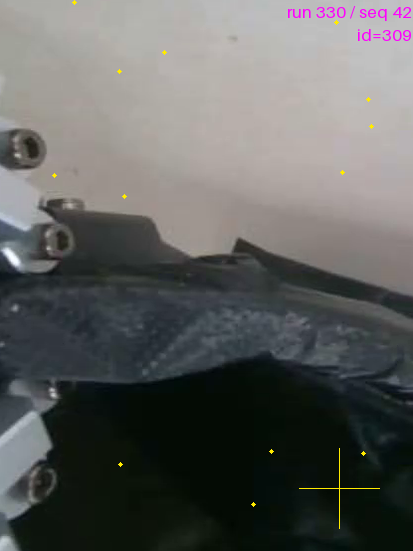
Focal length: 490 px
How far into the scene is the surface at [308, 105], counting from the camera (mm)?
356 millimeters.

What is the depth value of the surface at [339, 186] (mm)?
360 millimeters, roughly.

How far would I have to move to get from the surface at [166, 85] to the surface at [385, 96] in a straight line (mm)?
My estimate is 142 millimeters.

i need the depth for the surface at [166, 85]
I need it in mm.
That's 399 millimeters.

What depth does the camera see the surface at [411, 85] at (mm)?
The depth is 323 millimeters.

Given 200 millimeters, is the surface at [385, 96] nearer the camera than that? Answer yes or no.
no

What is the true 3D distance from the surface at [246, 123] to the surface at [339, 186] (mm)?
The distance is about 77 millimeters.

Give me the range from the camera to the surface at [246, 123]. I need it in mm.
Roughly 379 millimeters.

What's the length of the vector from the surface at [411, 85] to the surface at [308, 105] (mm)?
Best guess: 58 millimeters.

